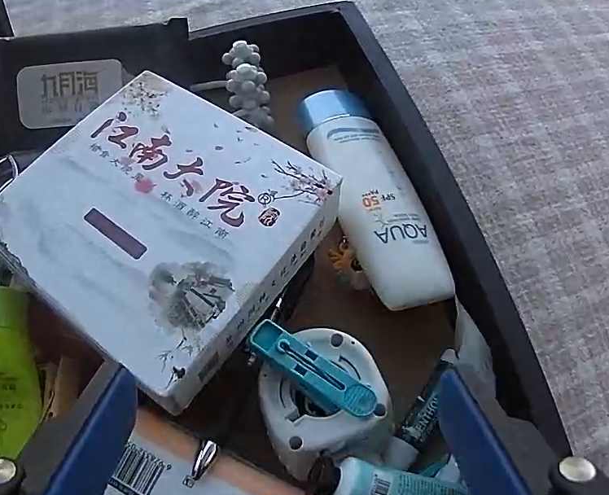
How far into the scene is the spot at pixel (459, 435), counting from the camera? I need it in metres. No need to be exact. Approximately 0.10 metres.
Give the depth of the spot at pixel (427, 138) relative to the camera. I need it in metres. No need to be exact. Approximately 0.24 metres.
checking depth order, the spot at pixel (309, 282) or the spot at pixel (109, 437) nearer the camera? The spot at pixel (109, 437).
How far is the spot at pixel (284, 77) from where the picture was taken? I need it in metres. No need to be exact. Approximately 0.32 metres.
